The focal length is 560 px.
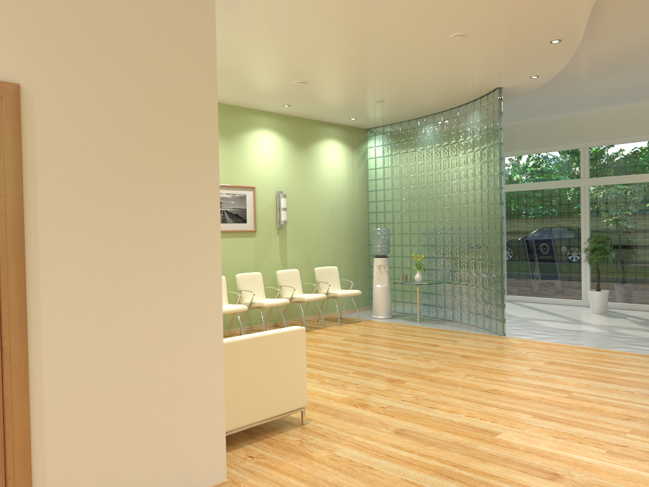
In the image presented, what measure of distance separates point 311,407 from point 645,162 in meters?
7.91

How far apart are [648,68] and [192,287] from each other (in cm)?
699

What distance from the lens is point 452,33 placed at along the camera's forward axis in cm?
543

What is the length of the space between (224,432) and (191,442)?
0.73 ft

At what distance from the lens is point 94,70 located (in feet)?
8.78

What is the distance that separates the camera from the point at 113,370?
2.74m

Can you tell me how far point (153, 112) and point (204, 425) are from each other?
1.71 meters

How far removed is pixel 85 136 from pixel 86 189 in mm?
250

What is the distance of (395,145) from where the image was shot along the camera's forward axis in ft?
32.6

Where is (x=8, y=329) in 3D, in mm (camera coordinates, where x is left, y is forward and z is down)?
(1348, 2398, 366)

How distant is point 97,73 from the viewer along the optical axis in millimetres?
2685

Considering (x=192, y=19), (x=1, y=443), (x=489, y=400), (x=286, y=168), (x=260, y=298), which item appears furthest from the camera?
(x=286, y=168)

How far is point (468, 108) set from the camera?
8.43 m

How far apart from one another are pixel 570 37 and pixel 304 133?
15.2 ft

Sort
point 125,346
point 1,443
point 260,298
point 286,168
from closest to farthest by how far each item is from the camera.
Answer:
point 1,443 → point 125,346 → point 260,298 → point 286,168

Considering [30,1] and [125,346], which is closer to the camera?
[30,1]

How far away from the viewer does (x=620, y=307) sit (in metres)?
9.89

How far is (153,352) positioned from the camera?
2.89 metres

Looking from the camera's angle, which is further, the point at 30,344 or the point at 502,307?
the point at 502,307

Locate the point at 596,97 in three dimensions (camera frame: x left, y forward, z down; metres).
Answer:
(-4.29, 8.88, -2.31)

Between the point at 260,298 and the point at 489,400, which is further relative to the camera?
the point at 260,298

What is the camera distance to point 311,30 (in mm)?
5269

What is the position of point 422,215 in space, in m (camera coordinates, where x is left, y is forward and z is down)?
(-1.65, 9.48, -0.48)
